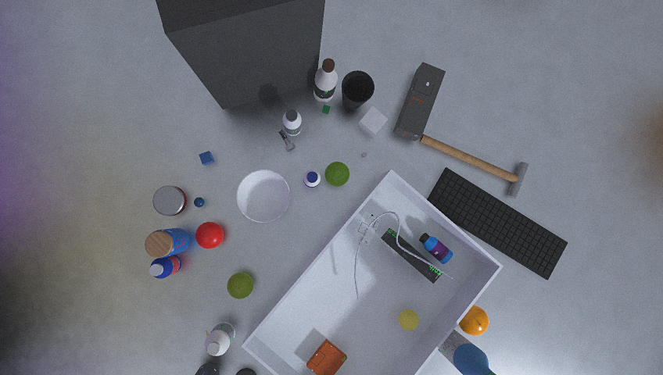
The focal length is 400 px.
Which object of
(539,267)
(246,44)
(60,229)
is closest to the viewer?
(246,44)

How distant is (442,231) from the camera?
1.20 meters

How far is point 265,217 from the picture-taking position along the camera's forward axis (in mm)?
1141

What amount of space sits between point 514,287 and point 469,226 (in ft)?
0.75

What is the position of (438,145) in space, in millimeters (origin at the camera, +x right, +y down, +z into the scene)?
(315, -124, 1190)

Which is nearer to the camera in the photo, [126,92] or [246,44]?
[246,44]

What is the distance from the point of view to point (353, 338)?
3.795 feet

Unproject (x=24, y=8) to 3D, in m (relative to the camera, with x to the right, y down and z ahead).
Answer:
(-0.879, -0.512, 1.153)

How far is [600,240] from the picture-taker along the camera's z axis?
123.3 cm

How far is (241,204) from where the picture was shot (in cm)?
113.2

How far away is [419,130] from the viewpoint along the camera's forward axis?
1.14 metres

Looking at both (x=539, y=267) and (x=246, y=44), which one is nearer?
(x=246, y=44)

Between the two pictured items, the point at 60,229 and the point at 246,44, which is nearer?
the point at 246,44

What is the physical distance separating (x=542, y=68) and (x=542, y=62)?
20mm

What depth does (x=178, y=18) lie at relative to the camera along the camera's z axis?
2.242 feet

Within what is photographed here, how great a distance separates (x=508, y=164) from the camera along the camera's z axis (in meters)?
1.23

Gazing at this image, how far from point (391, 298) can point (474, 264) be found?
270mm

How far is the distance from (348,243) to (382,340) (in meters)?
0.30

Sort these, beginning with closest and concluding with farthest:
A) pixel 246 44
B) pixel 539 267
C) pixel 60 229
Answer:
pixel 246 44 → pixel 60 229 → pixel 539 267

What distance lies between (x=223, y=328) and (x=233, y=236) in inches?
9.83

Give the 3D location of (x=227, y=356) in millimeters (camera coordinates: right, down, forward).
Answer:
(-293, 476, 1131)

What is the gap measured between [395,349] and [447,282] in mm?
247

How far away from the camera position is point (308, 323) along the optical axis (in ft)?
3.77
